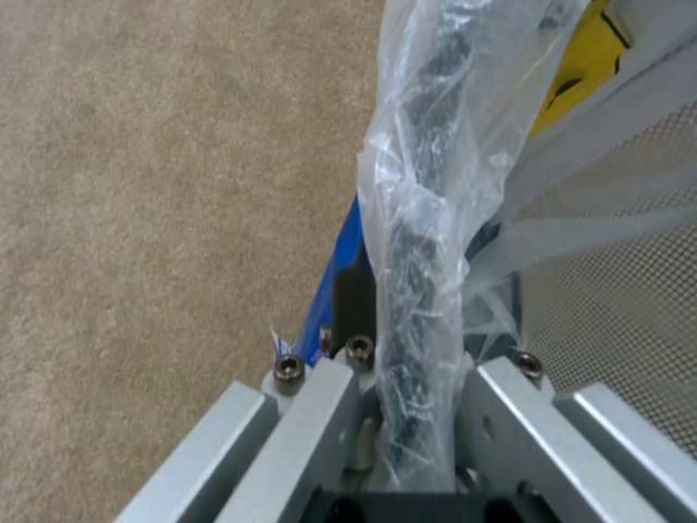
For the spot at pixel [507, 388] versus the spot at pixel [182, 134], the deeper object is the spot at pixel [182, 134].
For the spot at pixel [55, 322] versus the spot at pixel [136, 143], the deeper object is the spot at pixel [136, 143].
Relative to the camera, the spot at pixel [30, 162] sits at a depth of 17.1 inches.
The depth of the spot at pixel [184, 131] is 18.0 inches.
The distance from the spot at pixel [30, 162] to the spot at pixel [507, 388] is 22.4 inches.
